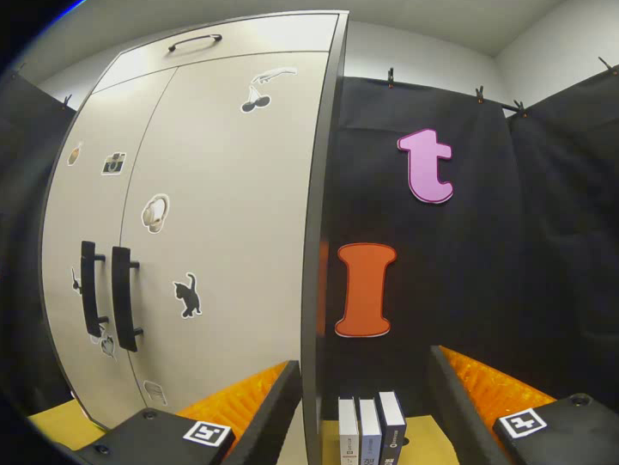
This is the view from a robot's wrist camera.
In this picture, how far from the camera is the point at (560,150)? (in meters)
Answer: 0.550 m
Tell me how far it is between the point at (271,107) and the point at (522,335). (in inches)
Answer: 37.4 in
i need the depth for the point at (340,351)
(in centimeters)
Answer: 68.8 cm
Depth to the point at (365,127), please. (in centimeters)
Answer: 81.0 cm
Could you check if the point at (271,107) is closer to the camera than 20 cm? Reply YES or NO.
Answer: NO
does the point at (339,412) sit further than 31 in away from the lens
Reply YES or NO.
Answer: NO
